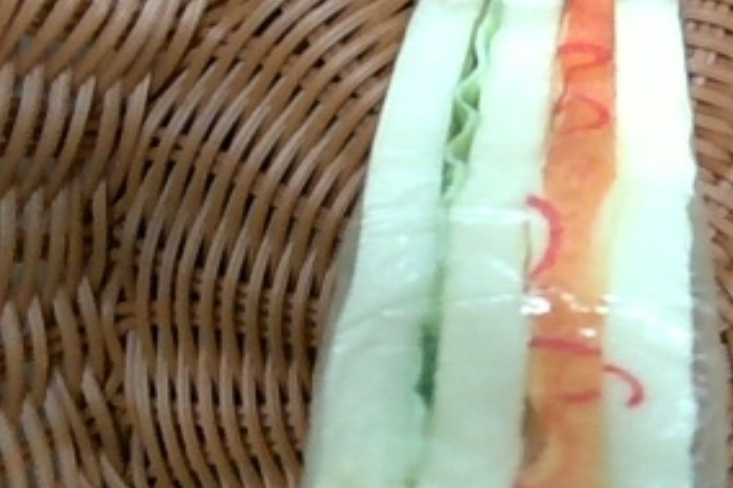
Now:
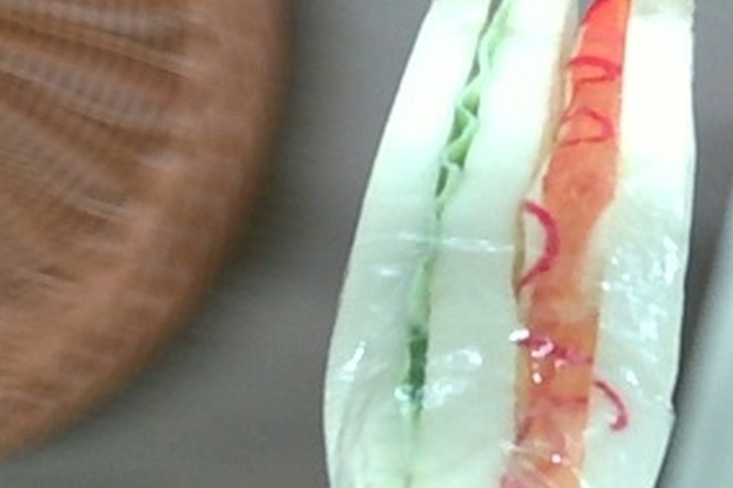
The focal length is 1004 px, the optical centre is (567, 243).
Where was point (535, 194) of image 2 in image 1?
moved
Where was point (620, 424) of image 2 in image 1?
moved
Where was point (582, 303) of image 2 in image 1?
moved
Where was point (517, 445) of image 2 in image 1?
moved
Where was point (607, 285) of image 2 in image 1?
moved
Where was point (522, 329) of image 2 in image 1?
moved
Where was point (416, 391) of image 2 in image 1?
moved
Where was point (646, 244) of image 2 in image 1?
moved
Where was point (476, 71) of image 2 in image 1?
moved
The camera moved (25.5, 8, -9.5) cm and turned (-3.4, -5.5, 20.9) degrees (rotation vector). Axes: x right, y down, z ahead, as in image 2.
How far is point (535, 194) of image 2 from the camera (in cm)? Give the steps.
Same point in image 1: it moved, so can't triangulate
Depth ≈ 14.8 cm
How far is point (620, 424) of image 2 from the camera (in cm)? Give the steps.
Same point in image 1: it moved, so can't triangulate
Depth ≈ 13.5 cm
